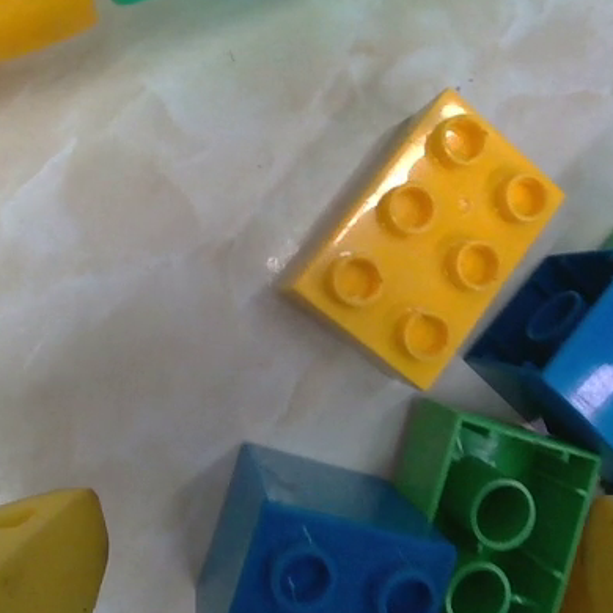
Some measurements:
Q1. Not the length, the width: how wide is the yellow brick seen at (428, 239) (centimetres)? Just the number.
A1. 3

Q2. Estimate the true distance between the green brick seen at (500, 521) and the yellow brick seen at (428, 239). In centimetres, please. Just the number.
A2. 6

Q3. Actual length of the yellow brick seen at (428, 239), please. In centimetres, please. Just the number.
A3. 5

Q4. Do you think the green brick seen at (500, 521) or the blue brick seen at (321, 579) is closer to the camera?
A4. blue brick

